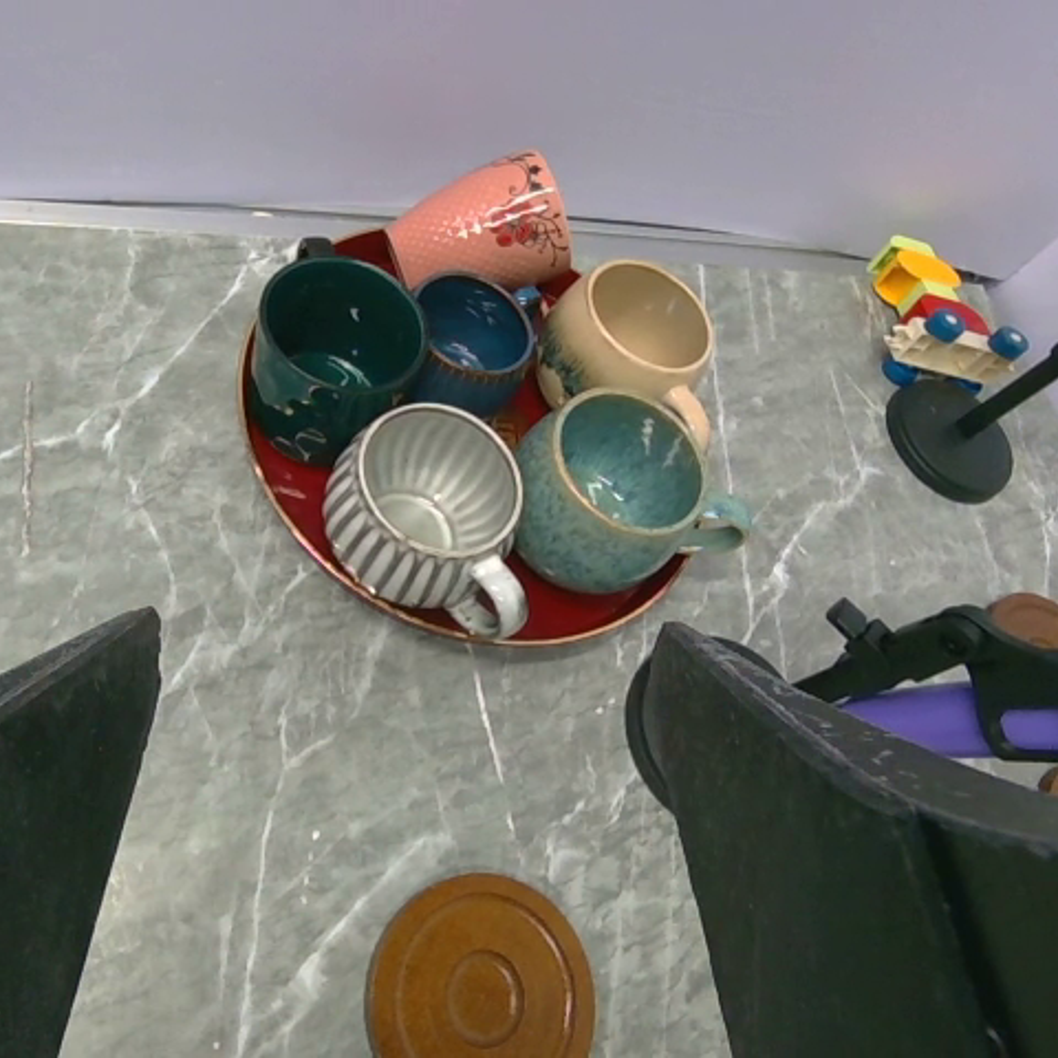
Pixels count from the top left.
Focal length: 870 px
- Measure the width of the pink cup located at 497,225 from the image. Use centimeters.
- 6.8 centimeters
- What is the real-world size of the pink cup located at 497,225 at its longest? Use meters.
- 0.104 meters
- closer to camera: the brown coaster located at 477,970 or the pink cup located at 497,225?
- the brown coaster
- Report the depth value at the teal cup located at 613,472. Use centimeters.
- 51.4 centimeters
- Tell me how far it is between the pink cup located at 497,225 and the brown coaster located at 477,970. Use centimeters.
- 40.8 centimeters
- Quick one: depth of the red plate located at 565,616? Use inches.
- 19.5 inches
